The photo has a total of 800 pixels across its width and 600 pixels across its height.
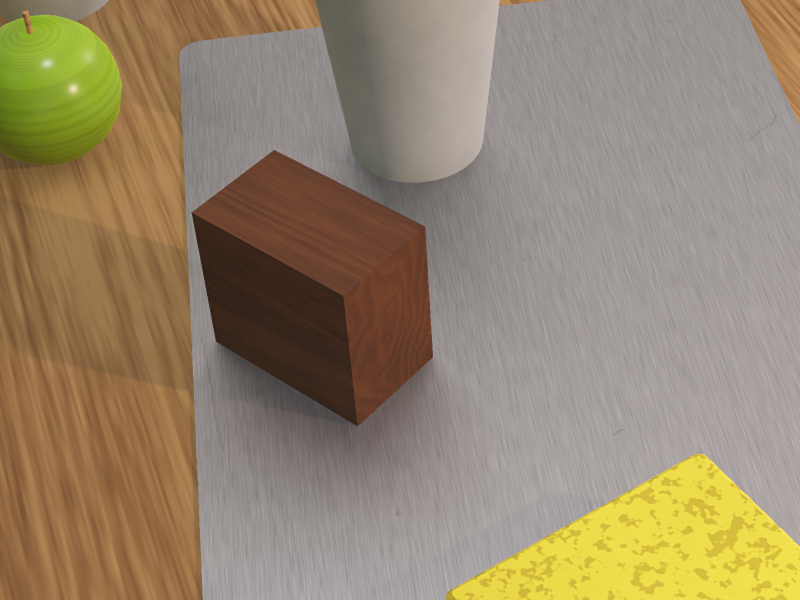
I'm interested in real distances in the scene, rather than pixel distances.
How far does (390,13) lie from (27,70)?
0.16m

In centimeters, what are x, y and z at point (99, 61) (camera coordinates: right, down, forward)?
(-12.6, -10.0, 70.4)

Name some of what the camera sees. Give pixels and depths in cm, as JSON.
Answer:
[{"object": "block", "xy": [316, 284], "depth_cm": 57.2}]

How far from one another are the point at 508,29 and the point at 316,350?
0.25m

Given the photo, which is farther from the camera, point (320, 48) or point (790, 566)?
point (320, 48)

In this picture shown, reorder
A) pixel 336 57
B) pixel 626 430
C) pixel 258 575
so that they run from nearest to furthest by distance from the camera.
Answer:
pixel 258 575 → pixel 626 430 → pixel 336 57

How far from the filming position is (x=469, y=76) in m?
0.67

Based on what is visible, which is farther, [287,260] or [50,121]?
[50,121]

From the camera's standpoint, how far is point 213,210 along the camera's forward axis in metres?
0.60

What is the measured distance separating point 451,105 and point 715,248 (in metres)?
0.12

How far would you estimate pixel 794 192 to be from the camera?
68.9cm

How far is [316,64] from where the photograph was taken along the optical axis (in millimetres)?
771

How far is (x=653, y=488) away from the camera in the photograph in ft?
1.76

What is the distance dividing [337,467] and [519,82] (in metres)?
0.23

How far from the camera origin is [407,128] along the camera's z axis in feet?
2.24

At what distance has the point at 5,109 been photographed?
0.69 metres

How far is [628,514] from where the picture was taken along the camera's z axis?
52.9 cm

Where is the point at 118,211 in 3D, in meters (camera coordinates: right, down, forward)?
(-0.118, -0.037, 0.706)
